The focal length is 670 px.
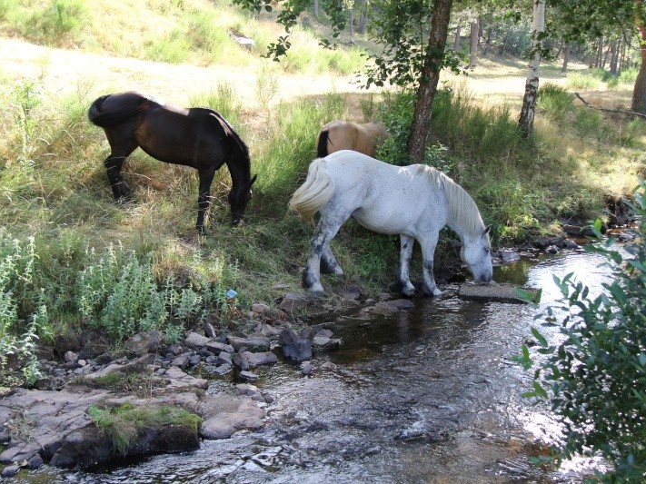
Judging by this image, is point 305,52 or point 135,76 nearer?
point 135,76

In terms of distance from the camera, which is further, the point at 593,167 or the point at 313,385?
the point at 593,167

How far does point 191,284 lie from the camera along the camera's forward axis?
23.5 feet

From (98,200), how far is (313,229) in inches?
116

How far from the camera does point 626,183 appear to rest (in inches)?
537

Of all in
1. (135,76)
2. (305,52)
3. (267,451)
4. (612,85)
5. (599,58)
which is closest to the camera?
(267,451)

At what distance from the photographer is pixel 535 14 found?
1384 centimetres

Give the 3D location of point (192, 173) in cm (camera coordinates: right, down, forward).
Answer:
(-191, -100, 977)

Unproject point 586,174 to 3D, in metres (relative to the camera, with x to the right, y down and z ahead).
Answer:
(5.41, -1.38, 13.78)

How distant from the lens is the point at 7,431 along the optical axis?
487 centimetres

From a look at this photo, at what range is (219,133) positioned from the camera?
8.88 metres

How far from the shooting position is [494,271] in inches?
406

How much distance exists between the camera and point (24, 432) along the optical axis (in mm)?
4835

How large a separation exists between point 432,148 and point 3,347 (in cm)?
681

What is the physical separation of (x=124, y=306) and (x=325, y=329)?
7.30 feet

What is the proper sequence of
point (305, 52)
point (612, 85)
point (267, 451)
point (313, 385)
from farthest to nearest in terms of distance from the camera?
point (612, 85) > point (305, 52) > point (313, 385) > point (267, 451)

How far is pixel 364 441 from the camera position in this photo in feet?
16.9

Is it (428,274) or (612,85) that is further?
(612,85)

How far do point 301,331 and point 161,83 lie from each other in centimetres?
833

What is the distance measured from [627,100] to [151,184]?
58.4 feet

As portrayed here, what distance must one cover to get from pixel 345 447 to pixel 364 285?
162 inches

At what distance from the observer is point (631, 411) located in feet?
11.3

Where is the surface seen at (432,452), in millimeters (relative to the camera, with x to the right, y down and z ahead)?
(817, 1580, 5022)
